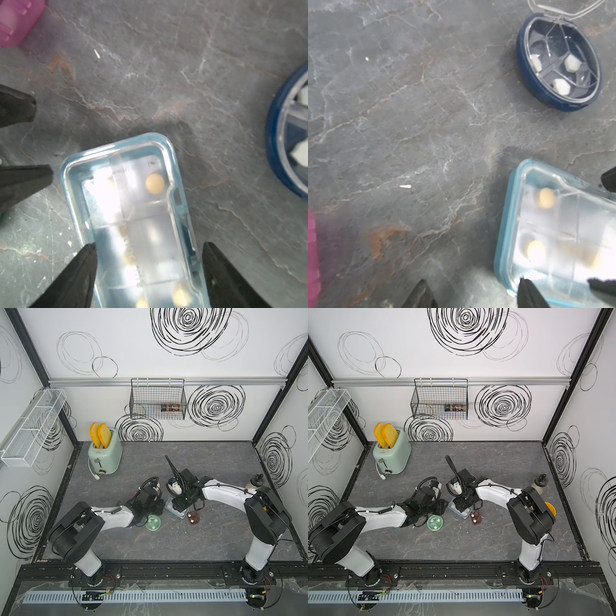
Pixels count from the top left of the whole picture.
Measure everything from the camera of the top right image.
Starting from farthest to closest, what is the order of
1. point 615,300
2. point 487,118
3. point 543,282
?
point 487,118 > point 543,282 > point 615,300

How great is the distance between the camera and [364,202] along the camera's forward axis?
0.359ft

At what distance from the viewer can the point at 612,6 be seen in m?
0.233

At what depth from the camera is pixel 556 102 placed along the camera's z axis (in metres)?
0.149

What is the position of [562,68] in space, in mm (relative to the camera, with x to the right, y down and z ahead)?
(80, -63, 171)

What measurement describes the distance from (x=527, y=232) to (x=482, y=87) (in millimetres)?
92

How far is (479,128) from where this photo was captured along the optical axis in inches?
5.55

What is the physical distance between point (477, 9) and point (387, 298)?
182 millimetres

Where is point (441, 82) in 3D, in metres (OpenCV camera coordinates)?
(-0.012, -0.042, 0.141)

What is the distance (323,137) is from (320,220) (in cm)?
3.7

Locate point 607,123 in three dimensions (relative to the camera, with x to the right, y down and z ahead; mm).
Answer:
(125, -24, 182)

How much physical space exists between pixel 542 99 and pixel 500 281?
0.113 m

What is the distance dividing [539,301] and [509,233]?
42 millimetres

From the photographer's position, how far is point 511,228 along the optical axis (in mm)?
115

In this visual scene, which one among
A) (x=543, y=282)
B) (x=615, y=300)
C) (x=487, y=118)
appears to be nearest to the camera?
(x=615, y=300)

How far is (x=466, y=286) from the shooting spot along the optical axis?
11.2 centimetres

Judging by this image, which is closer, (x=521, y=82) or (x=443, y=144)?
(x=443, y=144)

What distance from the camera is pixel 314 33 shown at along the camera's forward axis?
0.125m

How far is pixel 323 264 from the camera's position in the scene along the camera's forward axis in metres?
0.098

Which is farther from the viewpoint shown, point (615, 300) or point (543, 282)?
point (543, 282)

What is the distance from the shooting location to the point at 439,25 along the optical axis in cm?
15.2

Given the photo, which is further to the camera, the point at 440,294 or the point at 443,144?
the point at 443,144

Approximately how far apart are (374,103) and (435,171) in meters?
0.048
